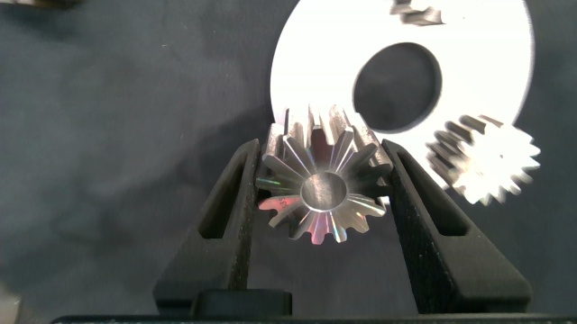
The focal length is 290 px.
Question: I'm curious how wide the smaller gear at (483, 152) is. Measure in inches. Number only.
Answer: 1.9

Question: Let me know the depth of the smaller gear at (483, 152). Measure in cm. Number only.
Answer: 13.8

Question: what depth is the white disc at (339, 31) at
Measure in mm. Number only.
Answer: 144

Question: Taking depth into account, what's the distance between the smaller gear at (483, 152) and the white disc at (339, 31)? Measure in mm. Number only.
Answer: 91

